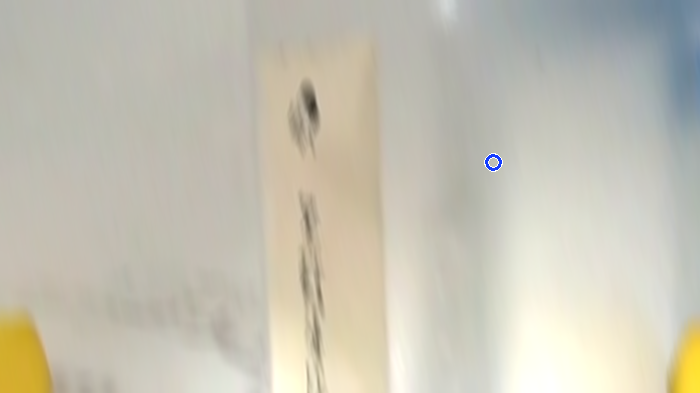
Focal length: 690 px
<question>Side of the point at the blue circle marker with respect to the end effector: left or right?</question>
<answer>Right</answer>
